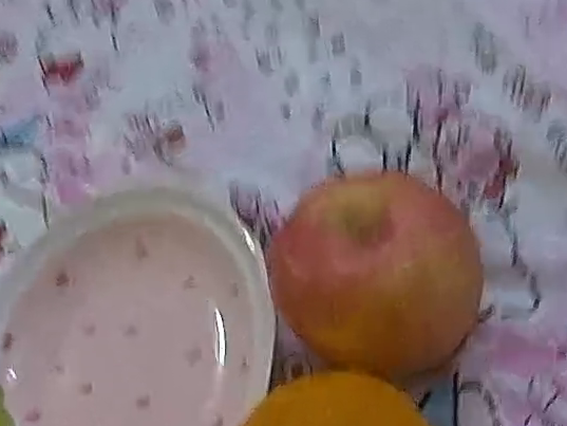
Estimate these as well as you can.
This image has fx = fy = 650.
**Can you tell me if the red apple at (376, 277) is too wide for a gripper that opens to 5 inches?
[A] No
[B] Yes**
A

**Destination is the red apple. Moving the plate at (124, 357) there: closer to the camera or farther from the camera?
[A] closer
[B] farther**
A

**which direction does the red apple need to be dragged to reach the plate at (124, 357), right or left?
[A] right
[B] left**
B

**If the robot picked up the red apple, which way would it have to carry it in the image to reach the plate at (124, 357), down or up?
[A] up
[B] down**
B

